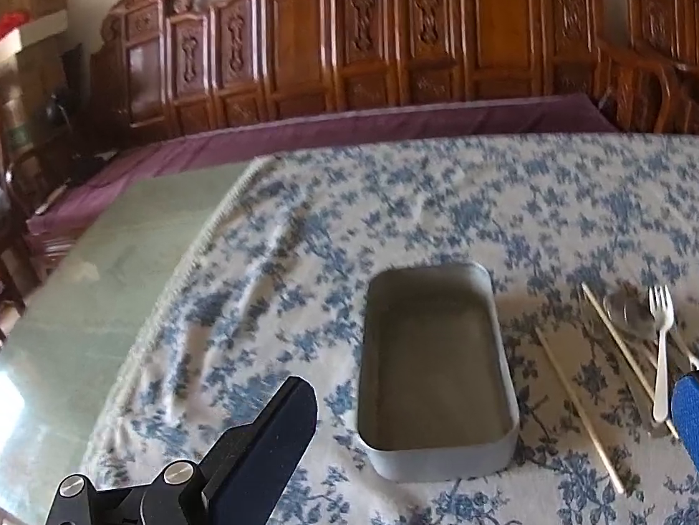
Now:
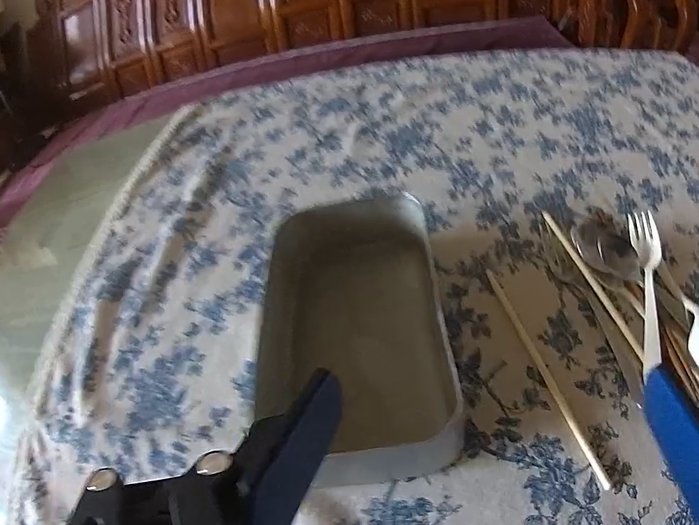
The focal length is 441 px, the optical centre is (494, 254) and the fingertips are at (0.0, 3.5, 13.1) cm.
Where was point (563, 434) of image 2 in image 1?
[590, 451]
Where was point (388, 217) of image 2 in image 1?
[458, 280]
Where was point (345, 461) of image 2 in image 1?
[419, 464]
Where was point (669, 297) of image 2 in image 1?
[678, 353]
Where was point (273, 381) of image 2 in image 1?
[367, 401]
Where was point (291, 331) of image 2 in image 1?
[377, 366]
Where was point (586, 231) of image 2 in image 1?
[615, 299]
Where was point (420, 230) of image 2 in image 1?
[485, 293]
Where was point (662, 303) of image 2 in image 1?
[672, 358]
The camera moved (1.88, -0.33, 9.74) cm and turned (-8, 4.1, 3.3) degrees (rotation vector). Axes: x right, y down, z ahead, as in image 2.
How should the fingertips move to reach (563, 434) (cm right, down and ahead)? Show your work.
Match in image 1: (590, 451)
Lens distortion: too large to triangulate
Depth ≈ 26.2 cm
Right of the camera ≈ 4.4 cm
Down from the camera ≈ 11.4 cm
From the fingertips = (right, down, depth) - fingertips = (4.4, 11.4, 26.2) - (0.0, 3.5, 13.1) = (4.4, 7.9, 13.1) cm
Would the fingertips close on that exact spot? no
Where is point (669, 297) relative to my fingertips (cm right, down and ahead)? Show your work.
Match in image 1: (678, 353)
Lens distortion: too large to triangulate
Depth ≈ 33.3 cm
Right of the camera ≈ 14.1 cm
Down from the camera ≈ 3.4 cm
From the fingertips = (right, down, depth) - fingertips = (14.1, 3.4, 33.3) - (0.0, 3.5, 13.1) = (14.1, -0.1, 20.2) cm
Would the fingertips close on that exact spot? no
